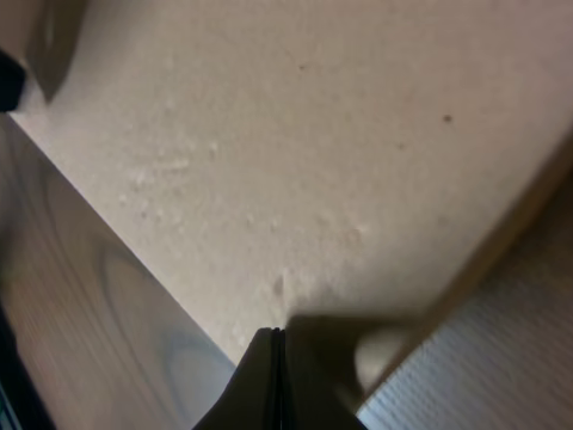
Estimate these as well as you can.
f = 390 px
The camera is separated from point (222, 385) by 238 millimeters.
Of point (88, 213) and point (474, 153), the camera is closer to point (474, 153).
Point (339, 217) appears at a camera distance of 92 millimeters.
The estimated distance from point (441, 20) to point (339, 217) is 48 millimeters.
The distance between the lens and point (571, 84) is 73 millimeters.
